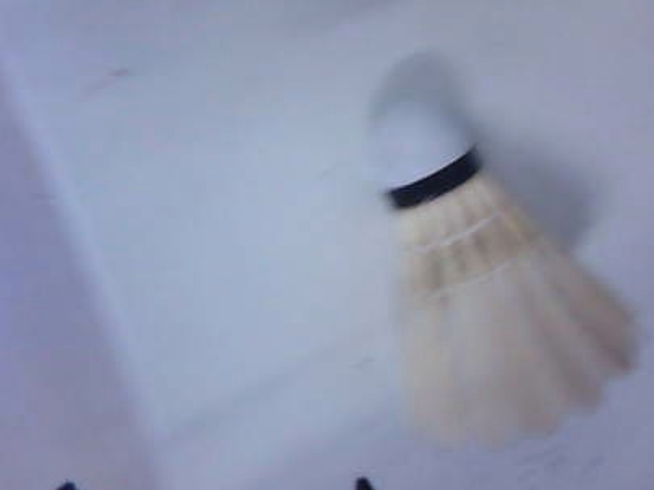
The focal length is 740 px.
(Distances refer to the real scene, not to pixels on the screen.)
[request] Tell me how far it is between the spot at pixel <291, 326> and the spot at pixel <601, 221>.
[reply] Around 4.4 inches.
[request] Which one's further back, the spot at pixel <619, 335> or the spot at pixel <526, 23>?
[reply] The spot at pixel <619, 335>.
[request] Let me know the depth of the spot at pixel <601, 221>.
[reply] Around 9.9 inches.
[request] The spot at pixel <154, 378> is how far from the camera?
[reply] Around 8.0 inches.
